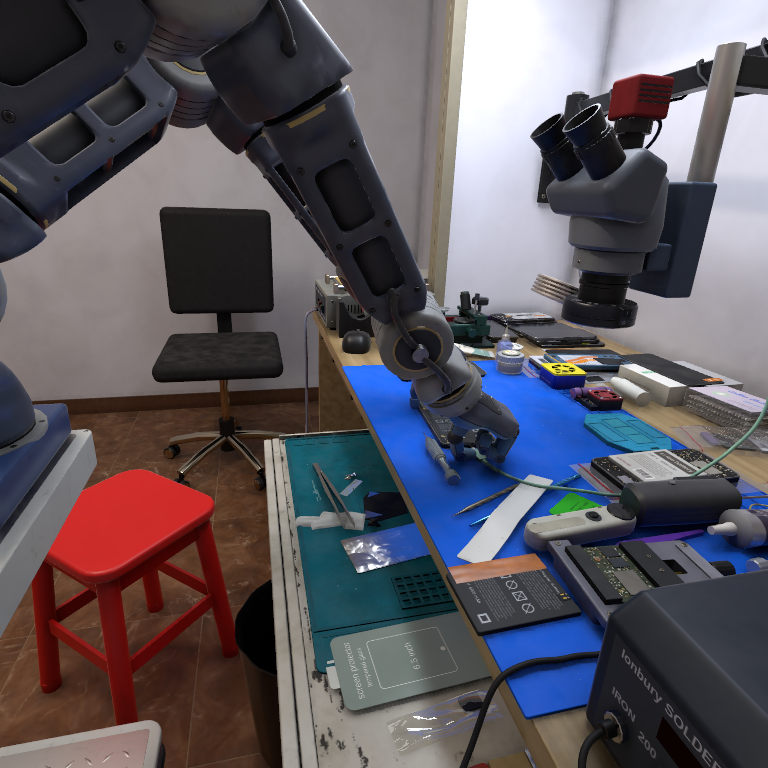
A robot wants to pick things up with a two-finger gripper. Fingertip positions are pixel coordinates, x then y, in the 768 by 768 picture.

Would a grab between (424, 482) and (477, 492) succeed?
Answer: No

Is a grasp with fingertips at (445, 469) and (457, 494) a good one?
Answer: No

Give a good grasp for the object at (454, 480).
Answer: [[425, 476], [478, 485]]

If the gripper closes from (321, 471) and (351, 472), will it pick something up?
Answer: No

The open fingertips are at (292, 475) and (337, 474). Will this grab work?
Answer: No

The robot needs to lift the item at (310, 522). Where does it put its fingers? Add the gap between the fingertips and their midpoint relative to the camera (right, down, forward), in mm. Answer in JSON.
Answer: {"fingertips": [[315, 495], [347, 496]], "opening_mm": 43, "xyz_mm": [-71, 151, 687]}

